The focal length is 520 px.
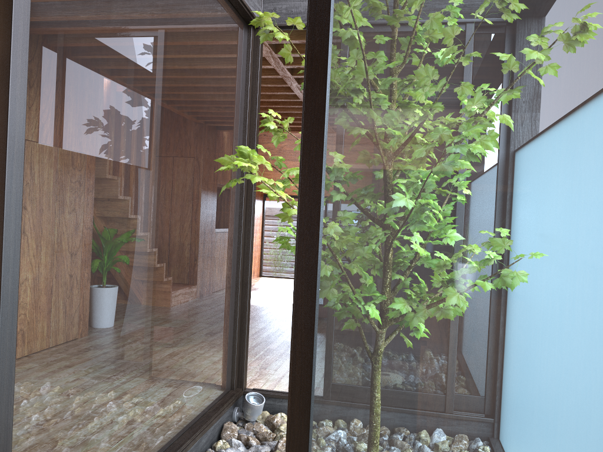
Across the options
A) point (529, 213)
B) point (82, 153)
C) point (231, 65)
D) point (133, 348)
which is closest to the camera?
point (529, 213)

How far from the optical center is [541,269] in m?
1.01

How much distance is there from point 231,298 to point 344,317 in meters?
2.16

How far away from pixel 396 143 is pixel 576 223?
38 centimetres

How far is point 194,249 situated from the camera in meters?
2.56

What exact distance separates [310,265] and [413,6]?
57 cm

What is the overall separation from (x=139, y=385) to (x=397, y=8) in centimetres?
173

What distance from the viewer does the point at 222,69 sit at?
2813 millimetres

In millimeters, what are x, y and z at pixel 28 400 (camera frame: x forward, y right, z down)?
(1471, -793, 484)

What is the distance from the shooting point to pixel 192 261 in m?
2.55

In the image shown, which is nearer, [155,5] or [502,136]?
[502,136]

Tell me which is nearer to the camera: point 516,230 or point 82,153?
point 516,230

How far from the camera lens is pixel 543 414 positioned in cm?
101

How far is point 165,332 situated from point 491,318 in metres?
1.64

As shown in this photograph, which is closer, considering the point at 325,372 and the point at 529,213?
the point at 529,213

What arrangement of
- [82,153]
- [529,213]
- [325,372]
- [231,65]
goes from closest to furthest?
1. [529,213]
2. [325,372]
3. [82,153]
4. [231,65]

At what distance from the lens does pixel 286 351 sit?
170 inches

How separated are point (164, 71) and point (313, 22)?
1.27 m

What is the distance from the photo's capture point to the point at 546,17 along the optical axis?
101 cm

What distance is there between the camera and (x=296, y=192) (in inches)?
89.0

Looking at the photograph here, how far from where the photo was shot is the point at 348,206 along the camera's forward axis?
3.54 feet

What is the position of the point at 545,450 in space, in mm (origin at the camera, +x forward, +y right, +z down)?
(1012, 456, 429)

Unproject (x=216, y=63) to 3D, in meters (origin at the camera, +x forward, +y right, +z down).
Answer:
(2.74, -0.49, -0.87)
